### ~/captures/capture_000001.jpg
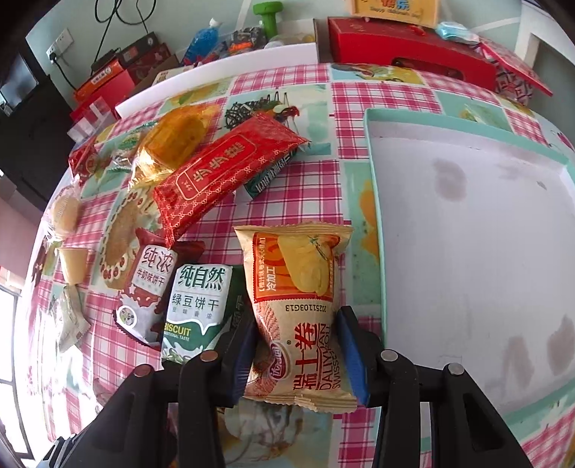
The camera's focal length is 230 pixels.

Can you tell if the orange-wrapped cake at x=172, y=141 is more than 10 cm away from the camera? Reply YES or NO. YES.
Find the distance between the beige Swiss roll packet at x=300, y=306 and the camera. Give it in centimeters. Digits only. 10
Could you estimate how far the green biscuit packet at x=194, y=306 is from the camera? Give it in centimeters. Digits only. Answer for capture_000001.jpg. 12
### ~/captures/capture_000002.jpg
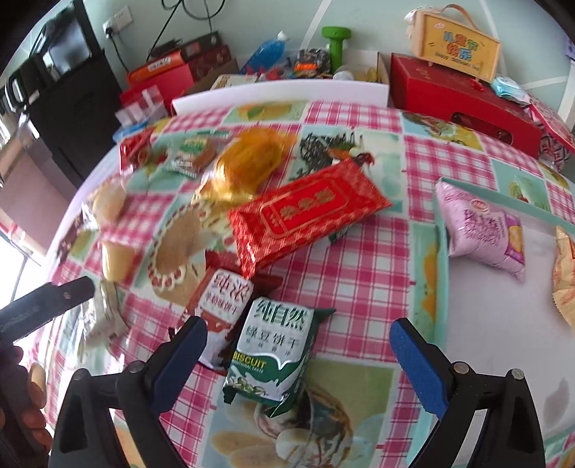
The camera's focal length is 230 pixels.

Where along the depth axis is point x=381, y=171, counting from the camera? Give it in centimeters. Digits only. 22
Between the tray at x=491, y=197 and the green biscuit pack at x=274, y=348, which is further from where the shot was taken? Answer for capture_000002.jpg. tray
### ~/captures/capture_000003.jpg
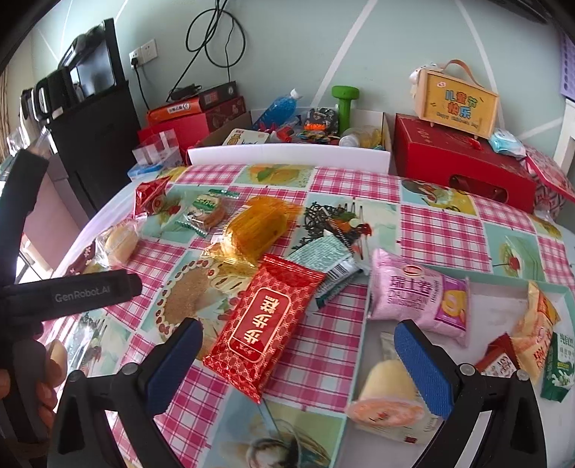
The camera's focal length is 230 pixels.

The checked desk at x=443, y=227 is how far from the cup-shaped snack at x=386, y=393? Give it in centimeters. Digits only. 22
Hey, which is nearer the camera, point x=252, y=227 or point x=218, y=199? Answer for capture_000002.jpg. point x=252, y=227
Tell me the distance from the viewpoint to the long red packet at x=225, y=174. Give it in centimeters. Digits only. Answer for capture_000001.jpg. 15
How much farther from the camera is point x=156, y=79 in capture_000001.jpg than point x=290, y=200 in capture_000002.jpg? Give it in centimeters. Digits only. 22
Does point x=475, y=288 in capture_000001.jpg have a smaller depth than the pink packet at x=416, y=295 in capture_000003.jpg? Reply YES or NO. YES.
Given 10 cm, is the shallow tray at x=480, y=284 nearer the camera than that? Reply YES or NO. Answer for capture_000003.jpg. NO.
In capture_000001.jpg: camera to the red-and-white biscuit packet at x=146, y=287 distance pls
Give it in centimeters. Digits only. 13
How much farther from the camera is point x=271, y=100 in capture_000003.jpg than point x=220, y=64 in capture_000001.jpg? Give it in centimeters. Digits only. 35
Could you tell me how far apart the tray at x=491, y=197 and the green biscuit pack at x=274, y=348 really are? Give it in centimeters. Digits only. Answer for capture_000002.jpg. 24
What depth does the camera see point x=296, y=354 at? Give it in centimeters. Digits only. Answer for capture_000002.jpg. 12
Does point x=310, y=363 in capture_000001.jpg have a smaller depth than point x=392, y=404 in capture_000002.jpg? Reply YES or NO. YES.
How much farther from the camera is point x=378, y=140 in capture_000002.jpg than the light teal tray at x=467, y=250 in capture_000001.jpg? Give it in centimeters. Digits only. 12
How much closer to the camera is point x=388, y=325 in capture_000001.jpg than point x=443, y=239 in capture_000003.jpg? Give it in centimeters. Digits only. 12
